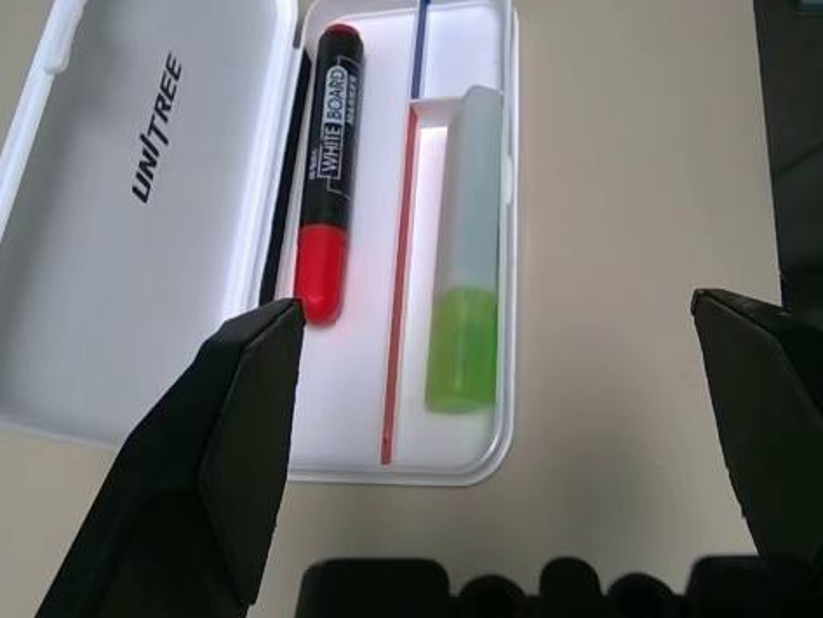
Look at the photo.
The physical width of the red marker at column 333, row 133 comes out to 1.6 cm.
The estimated distance from the red marker at column 333, row 133 to the lid at column 120, row 242 is 8.9 cm.
Checking the red marker at column 333, row 133 against the lid at column 120, row 242, the one with less depth is the lid.
